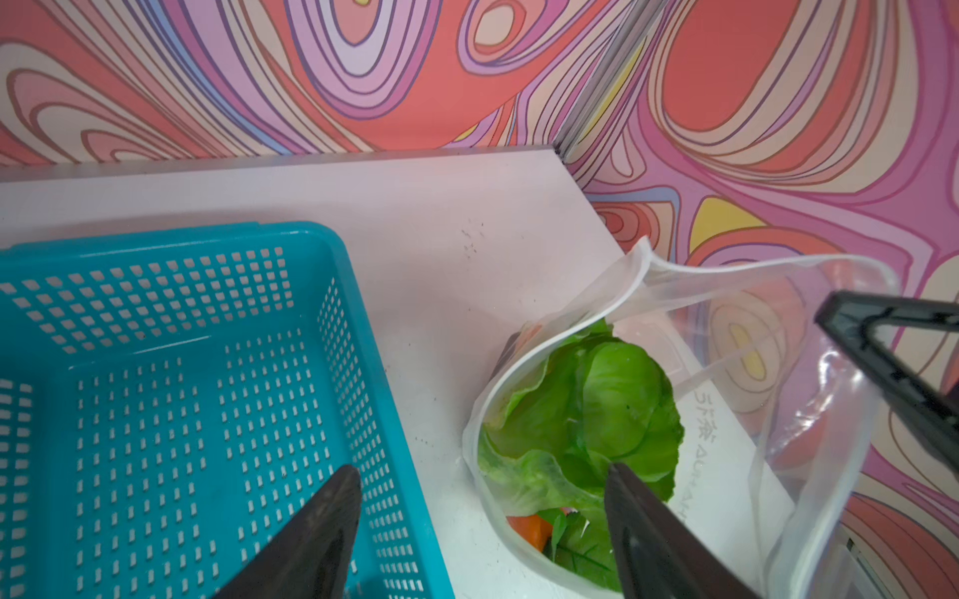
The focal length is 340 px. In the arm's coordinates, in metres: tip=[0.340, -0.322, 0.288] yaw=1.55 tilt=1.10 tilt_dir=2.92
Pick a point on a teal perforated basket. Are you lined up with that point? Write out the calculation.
Teal perforated basket: pixel (155, 363)
Where the gripper would land if it went straight down: (370, 520)
Error right in the image ≈ -0.204 m
Error up in the image ≈ 0.112 m
Image right, in the arm's axes = (cos(yaw), sin(yaw)) = (cos(1.55), sin(1.55)) = (0.021, 1.000)
Image up, in the arm's axes = (-sin(yaw), cos(yaw)) = (-1.000, 0.021)
Move = error right × image right + error up × image up = -0.204 × (0.021, 1.000) + 0.112 × (-1.000, 0.021) = (-0.116, -0.202) m
Target = tip + move = (0.340, -0.322) + (-0.116, -0.202) = (0.224, -0.524) m
Length of the move = √((-0.116)² + (-0.202)²) = 0.233 m
Lined up (within 0.02 m)? 0.233 ≥ 0.02, so no
